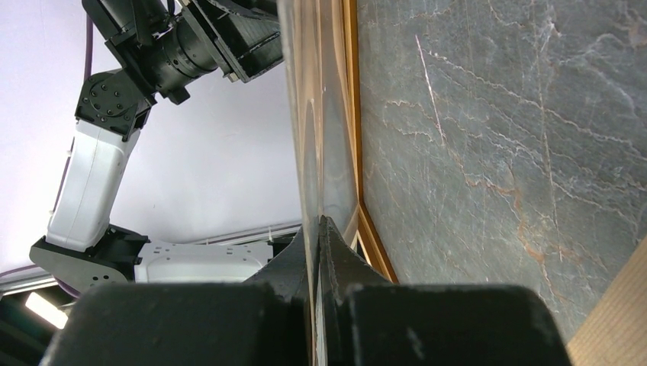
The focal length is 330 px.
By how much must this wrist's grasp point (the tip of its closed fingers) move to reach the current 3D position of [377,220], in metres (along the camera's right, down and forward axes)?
(0.067, 0.026, 0.245)

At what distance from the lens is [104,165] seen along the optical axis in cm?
39.8

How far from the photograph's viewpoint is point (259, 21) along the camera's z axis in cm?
31.4

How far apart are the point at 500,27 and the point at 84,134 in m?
0.43

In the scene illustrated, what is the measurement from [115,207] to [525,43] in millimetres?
869

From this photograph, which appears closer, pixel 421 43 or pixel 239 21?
pixel 421 43

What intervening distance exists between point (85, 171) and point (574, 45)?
0.47 m

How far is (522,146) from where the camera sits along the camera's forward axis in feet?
0.41

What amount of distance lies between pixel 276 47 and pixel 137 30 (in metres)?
0.15

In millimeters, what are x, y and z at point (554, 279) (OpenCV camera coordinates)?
(87, 36, 123)

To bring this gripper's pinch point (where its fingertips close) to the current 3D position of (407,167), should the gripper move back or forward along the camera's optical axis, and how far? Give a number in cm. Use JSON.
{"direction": "forward", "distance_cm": 10.9}

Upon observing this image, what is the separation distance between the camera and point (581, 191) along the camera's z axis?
103mm

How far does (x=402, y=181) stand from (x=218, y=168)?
0.57 metres

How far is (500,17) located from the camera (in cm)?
12.4

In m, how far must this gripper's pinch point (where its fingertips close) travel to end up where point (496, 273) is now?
0.09

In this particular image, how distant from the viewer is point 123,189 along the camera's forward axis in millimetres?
744

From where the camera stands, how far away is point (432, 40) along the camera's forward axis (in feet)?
0.58

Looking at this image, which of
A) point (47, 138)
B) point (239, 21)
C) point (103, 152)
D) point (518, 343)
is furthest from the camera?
point (47, 138)

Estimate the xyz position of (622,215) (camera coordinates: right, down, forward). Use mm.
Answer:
(84, 9, 91)

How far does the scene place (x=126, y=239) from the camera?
48.3 cm

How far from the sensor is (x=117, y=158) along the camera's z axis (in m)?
0.40

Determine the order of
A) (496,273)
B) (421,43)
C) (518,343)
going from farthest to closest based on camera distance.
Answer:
(421,43), (496,273), (518,343)

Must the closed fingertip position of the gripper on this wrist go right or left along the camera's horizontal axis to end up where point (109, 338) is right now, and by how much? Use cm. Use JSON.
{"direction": "left", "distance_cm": 1.9}

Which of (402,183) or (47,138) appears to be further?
(47,138)

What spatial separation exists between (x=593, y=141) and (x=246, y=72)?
0.30 metres

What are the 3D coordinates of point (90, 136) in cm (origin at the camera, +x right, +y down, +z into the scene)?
(-27.0, -5.6, 38.1)
